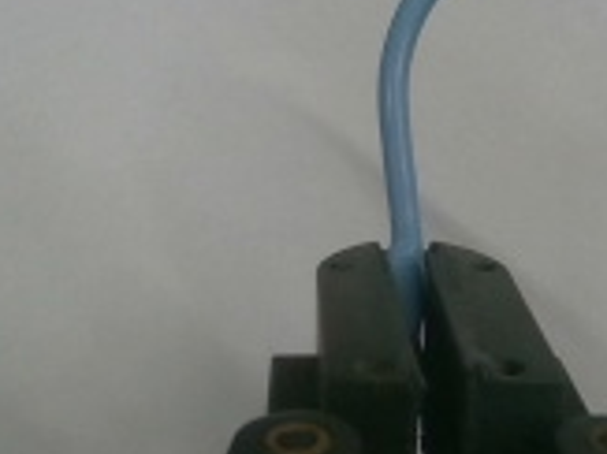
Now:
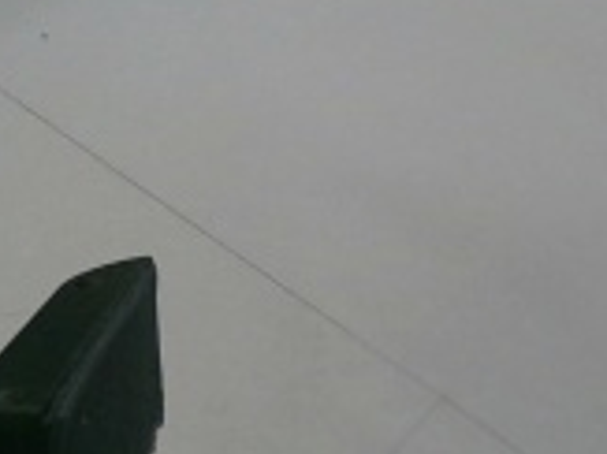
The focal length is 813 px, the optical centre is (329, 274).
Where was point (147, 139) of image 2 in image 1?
out of view
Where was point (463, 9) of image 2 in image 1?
[415, 122]
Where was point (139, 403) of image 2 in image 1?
on the gripper
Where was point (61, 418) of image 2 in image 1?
on the gripper
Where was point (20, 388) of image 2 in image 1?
on the gripper
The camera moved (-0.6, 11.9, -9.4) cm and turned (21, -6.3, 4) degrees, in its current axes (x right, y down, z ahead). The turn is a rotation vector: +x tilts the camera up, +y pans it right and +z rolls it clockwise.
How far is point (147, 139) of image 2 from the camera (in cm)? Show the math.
Match in image 1: out of view, so can't triangulate
Depth by eye ≈ 24.4 cm
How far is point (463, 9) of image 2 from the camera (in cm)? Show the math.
Match in image 1: (415, 122)
Lens distortion: small
Without the rotation = (415, 122) rotated by (-21, 6.3, -4) degrees = (507, 414)
Parallax in y = 414 - 9 = 405 px
Pixels from centre = 414 - 274 = 140 px
Depth = (focal length × move down - pixels from centre × move ahead) / parallax = (813 × 11.9 - 140 × (-9.4)) / 405 = (9674.7 - (-1316)) / 405 = 10990.7 / 405 = 27.1 cm
